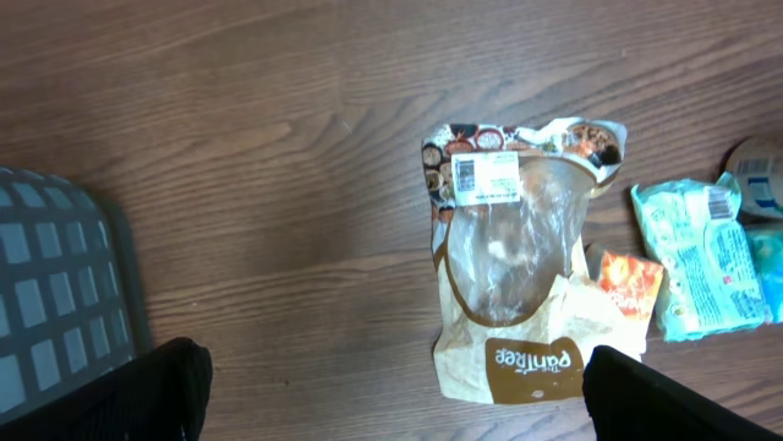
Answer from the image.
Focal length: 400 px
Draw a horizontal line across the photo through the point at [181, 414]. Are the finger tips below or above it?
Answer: Above.
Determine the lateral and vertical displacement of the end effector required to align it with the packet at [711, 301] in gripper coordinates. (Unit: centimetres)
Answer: Right by 23.9 centimetres / down by 11.1 centimetres.
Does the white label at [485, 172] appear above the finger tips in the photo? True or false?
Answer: True.
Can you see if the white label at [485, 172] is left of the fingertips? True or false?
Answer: False.
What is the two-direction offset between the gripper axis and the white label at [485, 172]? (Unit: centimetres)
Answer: Right by 6.8 centimetres / down by 2.4 centimetres.
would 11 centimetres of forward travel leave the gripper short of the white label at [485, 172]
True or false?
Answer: True.
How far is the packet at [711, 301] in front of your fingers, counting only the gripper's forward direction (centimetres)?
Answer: 16.8 centimetres.
